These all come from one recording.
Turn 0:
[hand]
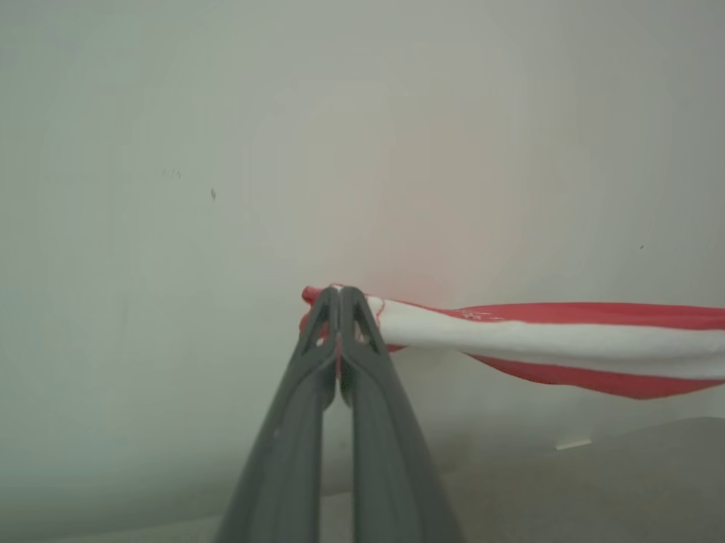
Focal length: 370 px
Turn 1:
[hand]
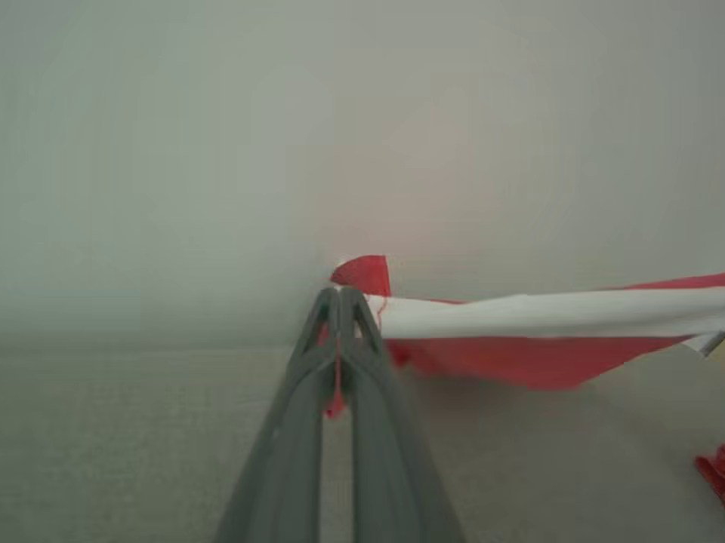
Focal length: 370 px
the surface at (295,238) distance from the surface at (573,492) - 11.5 inches
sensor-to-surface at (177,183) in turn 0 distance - 12.3 inches
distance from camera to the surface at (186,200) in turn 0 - 12.5 inches
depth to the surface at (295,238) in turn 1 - 14.5 inches
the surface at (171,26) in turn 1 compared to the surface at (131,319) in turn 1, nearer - the surface at (171,26) in turn 1
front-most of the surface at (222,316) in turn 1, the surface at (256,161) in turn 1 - the surface at (256,161) in turn 1
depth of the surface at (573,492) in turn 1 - 9.3 inches
